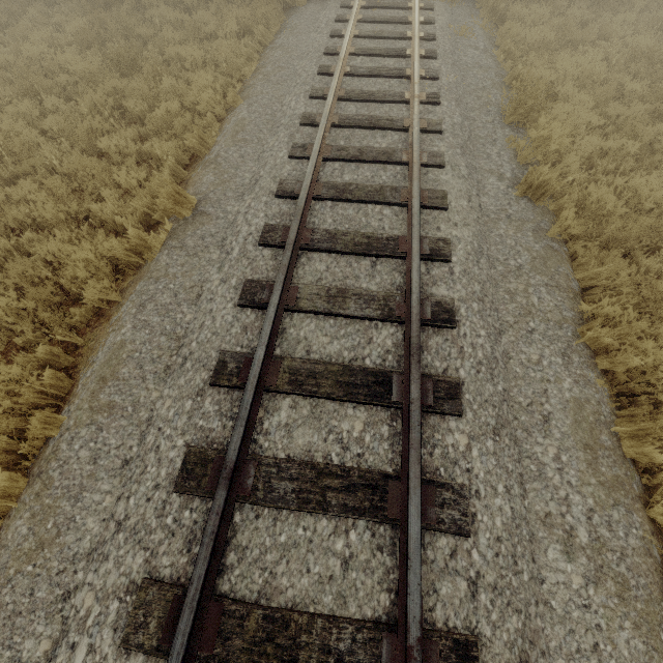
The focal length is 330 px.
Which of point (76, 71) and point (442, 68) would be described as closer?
point (442, 68)

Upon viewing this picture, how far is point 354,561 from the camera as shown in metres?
2.61

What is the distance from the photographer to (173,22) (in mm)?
9250

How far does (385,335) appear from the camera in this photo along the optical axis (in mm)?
3664

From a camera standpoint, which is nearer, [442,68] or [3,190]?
[3,190]

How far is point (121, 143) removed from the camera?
6336mm

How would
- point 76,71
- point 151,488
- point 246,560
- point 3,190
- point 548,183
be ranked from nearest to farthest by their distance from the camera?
point 246,560
point 151,488
point 548,183
point 3,190
point 76,71

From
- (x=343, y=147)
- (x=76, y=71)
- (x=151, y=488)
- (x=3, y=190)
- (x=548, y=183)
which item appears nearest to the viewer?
(x=151, y=488)

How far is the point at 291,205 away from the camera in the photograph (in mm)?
4812

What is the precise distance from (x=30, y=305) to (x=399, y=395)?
4.86 m

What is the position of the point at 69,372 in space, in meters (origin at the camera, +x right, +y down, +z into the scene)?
(-3.29, 0.51, 4.17)

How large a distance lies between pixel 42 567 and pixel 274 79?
28.7 feet

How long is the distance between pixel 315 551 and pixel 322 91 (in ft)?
24.5

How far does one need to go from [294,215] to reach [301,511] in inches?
134

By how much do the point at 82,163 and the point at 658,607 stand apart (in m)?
9.24

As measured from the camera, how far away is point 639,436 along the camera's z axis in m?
3.28

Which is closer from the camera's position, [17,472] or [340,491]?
[340,491]

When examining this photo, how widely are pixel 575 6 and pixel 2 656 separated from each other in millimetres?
15991

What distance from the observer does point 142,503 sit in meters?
2.86

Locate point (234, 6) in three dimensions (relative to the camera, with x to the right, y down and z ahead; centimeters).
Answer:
(-269, -902, 920)

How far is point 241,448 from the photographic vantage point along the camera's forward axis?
117 inches

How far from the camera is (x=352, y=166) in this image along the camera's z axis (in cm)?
528

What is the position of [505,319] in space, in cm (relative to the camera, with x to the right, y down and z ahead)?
(205, -14, 393)
